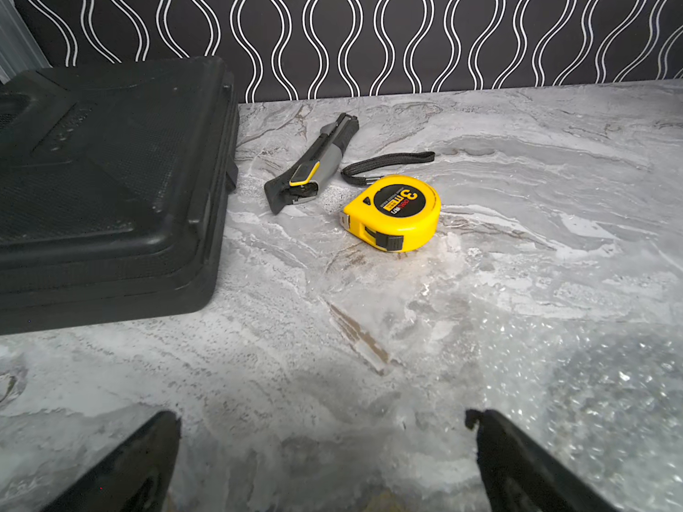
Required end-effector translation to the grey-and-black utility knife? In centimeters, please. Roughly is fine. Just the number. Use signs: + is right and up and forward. (-2, 3, 18)
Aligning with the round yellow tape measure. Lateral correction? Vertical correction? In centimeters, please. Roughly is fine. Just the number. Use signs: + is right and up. (4, 2)
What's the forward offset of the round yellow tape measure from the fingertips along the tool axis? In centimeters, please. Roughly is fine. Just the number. 13
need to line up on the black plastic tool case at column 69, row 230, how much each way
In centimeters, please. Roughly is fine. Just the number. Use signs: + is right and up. (-13, 3)
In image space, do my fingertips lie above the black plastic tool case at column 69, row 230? no
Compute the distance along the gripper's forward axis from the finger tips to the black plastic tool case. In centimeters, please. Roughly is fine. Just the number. 8
